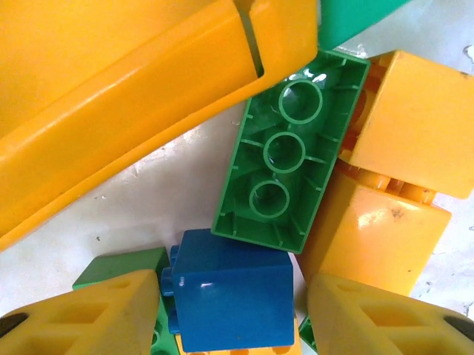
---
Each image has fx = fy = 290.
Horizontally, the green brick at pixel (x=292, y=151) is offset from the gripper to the right.
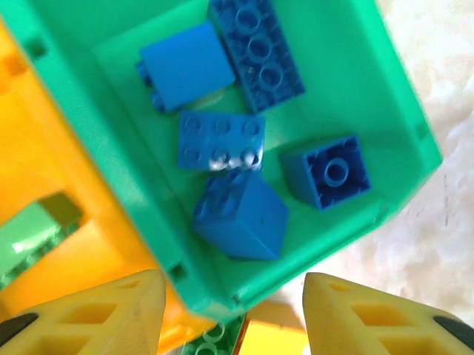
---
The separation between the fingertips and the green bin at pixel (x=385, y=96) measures 96 mm.
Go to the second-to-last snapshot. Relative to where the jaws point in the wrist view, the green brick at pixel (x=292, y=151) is 39 mm up.
